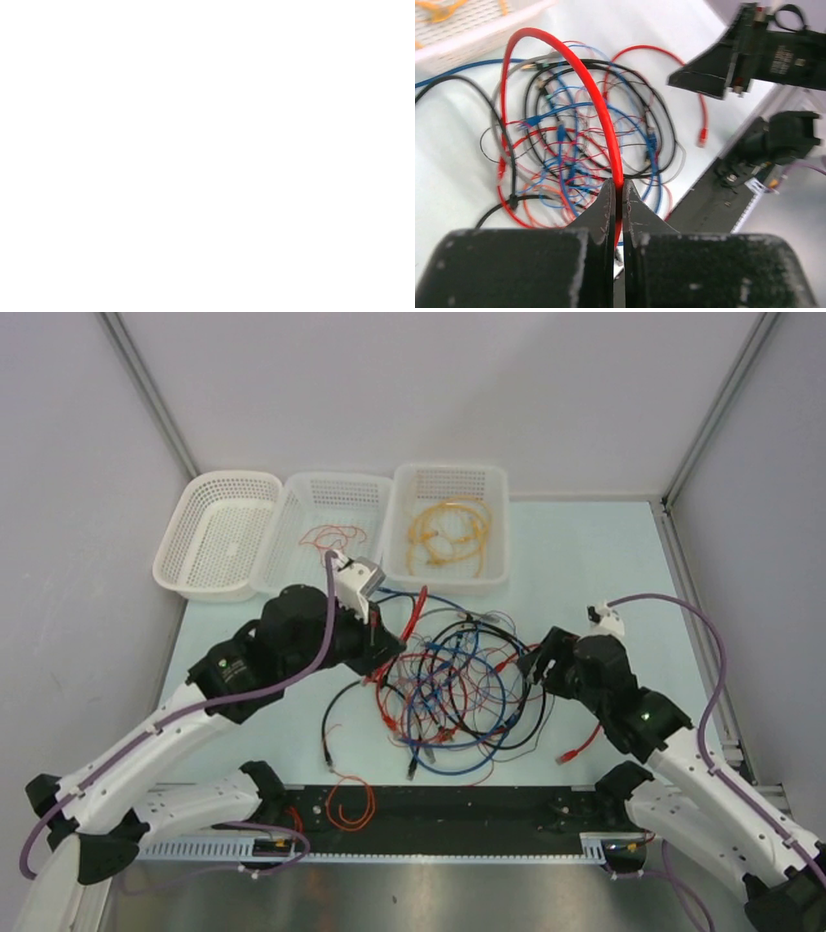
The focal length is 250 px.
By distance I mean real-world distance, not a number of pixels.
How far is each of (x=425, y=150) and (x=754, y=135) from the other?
0.57 meters

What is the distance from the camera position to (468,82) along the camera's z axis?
15.42 inches

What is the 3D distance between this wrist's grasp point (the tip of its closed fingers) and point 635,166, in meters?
0.31

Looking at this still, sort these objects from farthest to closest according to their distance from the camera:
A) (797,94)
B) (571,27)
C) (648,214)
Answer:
(797,94) > (571,27) > (648,214)

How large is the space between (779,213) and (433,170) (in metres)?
0.65

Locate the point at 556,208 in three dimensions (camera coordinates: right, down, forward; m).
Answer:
(-0.105, 0.084, 0.397)

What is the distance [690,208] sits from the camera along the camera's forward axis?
0.47 m

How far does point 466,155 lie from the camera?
37.1 centimetres

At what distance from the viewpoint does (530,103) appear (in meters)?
0.42

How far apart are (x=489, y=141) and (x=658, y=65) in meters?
0.36

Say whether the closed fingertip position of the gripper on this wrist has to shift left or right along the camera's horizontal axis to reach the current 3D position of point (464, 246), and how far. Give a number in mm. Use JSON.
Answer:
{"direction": "left", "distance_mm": 19}

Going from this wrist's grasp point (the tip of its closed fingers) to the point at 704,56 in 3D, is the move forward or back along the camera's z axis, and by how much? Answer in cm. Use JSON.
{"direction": "forward", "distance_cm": 14.8}

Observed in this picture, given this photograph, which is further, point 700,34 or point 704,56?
point 700,34

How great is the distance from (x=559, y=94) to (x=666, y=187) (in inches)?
10.13

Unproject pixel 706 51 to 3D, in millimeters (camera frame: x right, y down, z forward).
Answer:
(99, -123, 295)

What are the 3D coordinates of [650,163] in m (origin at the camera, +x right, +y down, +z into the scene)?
(0.052, 0.013, 0.458)

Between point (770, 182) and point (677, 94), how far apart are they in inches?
11.17

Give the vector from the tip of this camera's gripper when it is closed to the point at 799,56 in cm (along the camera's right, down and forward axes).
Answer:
(19.3, -12.6, 12.0)

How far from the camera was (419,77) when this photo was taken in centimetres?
35.7

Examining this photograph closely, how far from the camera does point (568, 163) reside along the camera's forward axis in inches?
16.22

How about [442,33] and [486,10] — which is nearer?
[442,33]

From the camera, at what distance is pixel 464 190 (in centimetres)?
36.1

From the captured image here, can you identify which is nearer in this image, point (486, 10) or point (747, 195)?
point (486, 10)

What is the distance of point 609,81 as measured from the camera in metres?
0.48

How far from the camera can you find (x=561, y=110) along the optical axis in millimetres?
422

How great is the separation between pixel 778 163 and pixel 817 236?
24.4 centimetres

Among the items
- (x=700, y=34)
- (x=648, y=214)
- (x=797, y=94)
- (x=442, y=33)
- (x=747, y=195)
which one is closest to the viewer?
(x=648, y=214)
